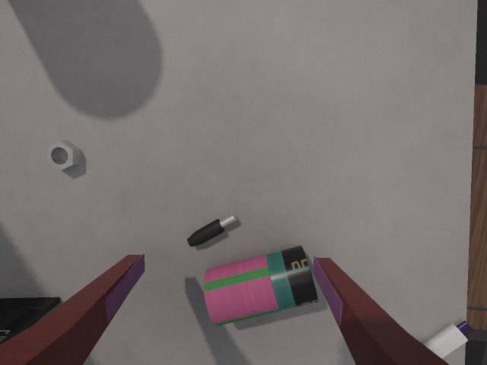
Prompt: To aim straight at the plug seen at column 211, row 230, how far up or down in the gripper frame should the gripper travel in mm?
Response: up 7 millimetres

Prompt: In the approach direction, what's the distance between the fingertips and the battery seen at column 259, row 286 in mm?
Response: 7 millimetres

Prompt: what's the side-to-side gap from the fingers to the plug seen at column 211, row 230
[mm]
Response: left 13 millimetres

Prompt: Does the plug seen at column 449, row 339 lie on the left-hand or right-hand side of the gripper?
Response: right

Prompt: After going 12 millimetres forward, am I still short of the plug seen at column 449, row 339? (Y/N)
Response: Y

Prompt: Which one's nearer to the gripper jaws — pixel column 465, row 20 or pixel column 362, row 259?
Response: pixel column 362, row 259

